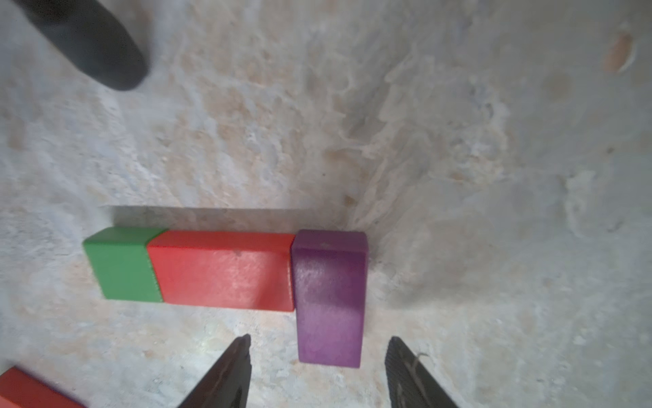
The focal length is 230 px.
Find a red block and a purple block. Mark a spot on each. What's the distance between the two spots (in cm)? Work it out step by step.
Red block: pixel (222, 272), depth: about 9.7 cm
Purple block: pixel (328, 297), depth: about 9.3 cm
Offset across the image: about 4.5 cm
Depth offset = 9.7 - 9.3 = 0.4 cm
Total distance = sqrt(offset across the image^2 + depth offset^2) = sqrt(4.5^2 + 0.4^2) = 4.5 cm
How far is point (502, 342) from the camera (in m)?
0.110
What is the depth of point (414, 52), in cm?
7.5
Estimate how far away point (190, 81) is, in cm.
8.4
